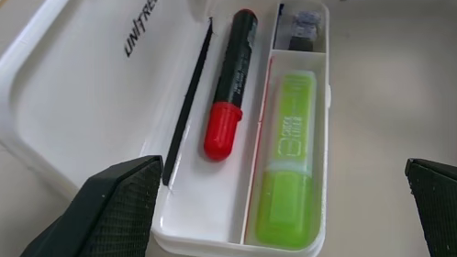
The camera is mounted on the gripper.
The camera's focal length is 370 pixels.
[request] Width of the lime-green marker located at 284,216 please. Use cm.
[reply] 2.3 cm
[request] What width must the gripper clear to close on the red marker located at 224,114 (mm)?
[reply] 15 mm
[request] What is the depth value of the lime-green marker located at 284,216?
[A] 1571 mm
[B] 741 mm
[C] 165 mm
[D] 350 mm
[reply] C
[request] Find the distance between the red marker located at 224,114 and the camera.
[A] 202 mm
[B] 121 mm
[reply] A
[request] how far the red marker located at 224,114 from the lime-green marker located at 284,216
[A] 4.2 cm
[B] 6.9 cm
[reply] B
